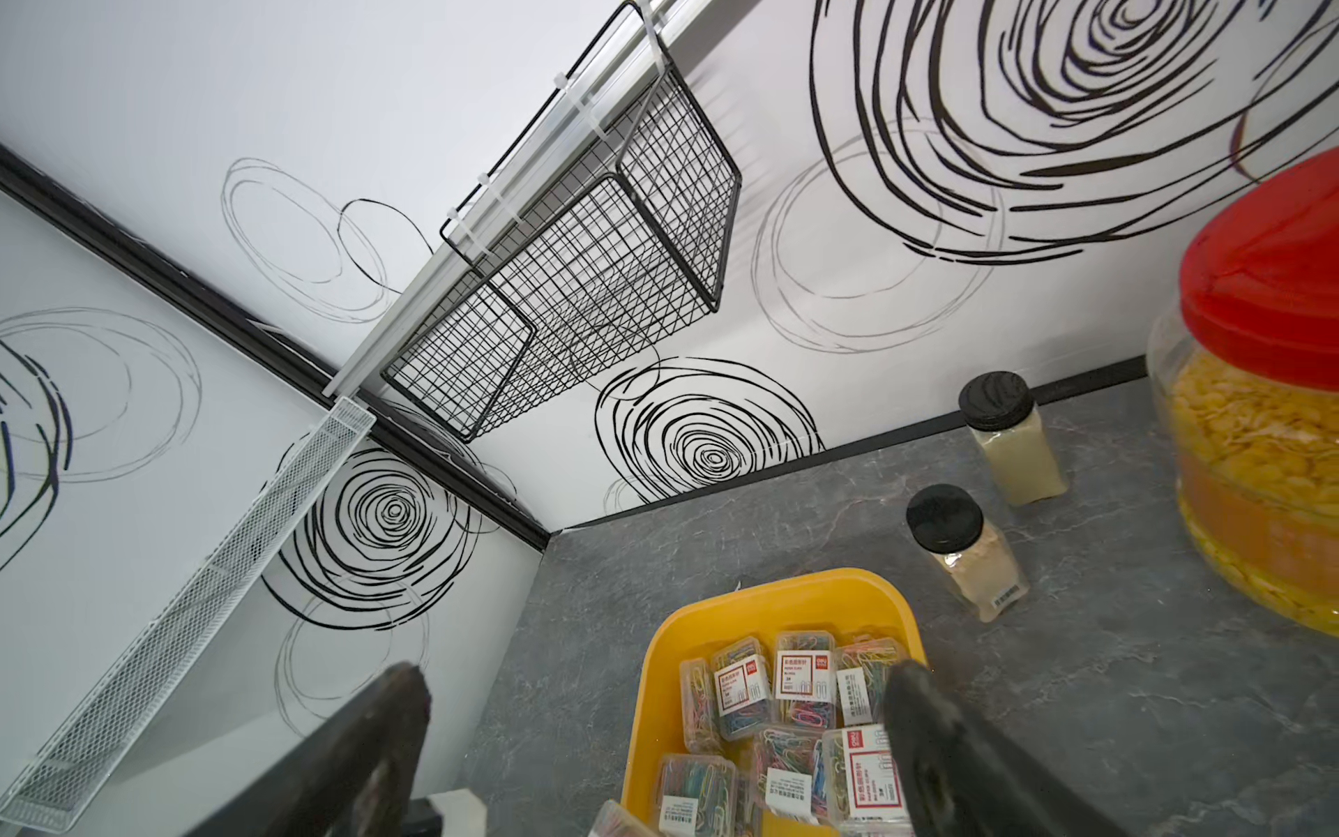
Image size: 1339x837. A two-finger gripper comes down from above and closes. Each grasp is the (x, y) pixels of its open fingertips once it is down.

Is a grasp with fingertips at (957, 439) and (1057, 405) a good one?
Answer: Yes

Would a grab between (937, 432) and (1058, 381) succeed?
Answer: Yes

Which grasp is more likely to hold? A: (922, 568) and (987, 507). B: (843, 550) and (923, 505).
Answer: A

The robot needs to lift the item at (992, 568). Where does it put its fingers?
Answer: [[910, 559], [1007, 512]]

